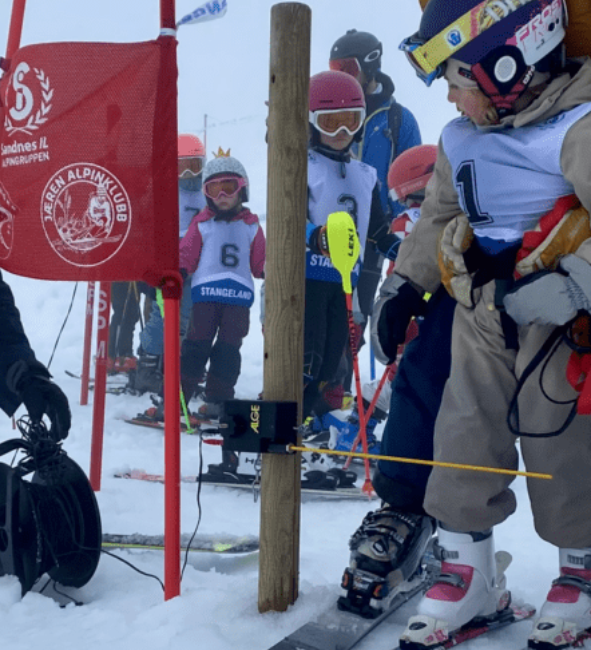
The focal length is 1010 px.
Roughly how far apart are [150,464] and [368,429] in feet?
4.29

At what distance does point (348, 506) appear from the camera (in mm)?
4571

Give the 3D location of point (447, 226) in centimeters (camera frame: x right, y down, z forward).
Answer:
(39, -25, 256)

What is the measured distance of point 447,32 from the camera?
7.51 feet

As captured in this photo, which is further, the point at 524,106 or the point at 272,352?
the point at 272,352

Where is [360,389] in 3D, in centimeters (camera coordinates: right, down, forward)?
(31, 30, 479)

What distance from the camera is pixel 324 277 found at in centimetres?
591

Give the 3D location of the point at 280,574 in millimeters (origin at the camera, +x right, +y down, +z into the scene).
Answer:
(-40, 662, 2743)

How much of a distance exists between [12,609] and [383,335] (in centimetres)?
135

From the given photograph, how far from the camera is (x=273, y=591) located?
9.00 feet

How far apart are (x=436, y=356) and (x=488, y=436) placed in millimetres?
273

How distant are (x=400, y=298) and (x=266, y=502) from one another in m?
0.66

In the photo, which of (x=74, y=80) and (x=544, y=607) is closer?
(x=544, y=607)

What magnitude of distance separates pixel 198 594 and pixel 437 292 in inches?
43.2

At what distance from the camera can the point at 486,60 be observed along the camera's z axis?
228 centimetres

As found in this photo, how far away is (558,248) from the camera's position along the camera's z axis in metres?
2.27

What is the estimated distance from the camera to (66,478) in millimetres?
3183

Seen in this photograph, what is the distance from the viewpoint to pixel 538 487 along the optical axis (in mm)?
2461

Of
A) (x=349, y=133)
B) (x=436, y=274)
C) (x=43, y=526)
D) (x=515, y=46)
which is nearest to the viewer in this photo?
(x=515, y=46)

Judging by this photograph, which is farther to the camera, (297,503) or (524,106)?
(297,503)

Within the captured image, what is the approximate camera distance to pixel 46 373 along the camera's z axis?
11.3 feet

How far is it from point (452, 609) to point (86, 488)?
1254mm

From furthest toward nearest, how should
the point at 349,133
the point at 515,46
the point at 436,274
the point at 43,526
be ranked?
the point at 349,133 > the point at 43,526 > the point at 436,274 > the point at 515,46
